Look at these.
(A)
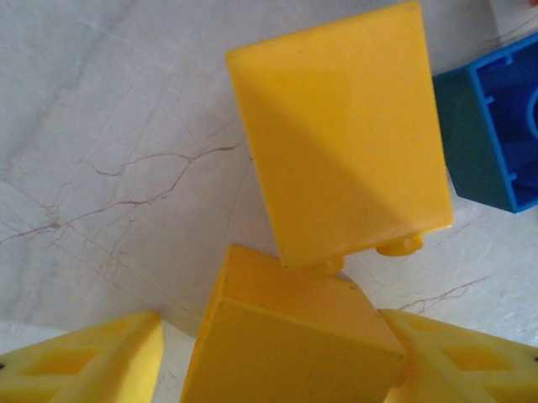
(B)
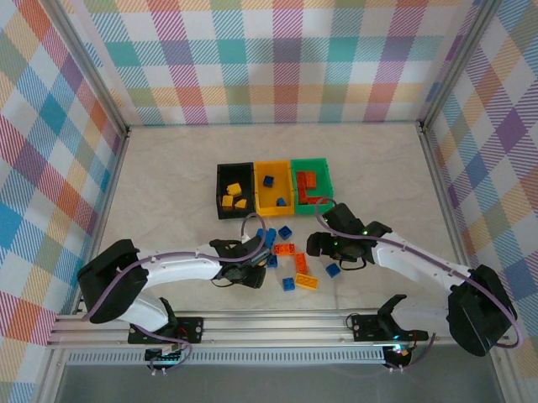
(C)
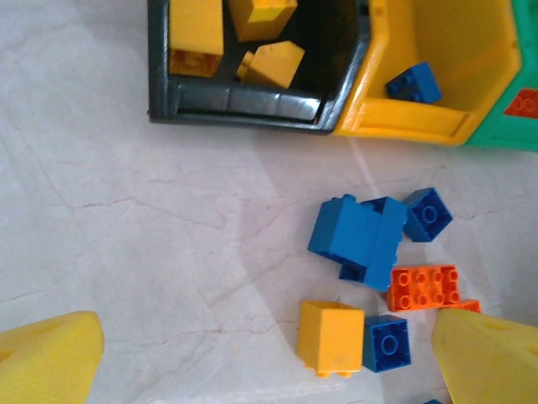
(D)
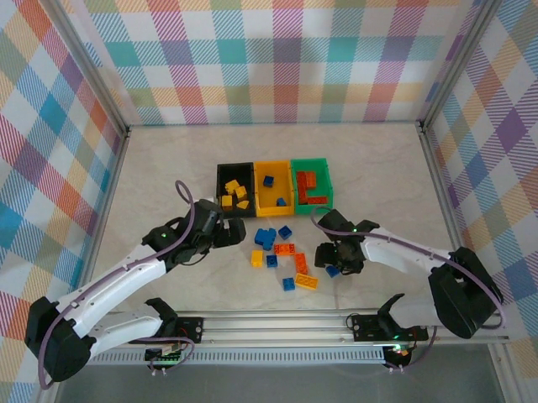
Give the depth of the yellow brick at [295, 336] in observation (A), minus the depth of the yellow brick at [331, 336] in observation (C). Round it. -15 centimeters
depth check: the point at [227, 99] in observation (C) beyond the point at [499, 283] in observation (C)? nope
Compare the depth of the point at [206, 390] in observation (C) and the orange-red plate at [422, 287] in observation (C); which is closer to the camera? the point at [206, 390] in observation (C)
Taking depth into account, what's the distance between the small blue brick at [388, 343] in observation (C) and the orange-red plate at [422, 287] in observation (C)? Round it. 5 centimeters
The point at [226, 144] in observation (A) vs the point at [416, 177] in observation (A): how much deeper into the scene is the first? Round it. 3 centimeters
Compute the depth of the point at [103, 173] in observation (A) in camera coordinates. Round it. 9 centimeters
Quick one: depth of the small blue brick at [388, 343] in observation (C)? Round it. 23 centimeters
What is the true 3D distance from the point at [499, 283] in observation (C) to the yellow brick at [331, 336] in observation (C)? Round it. 20 centimeters
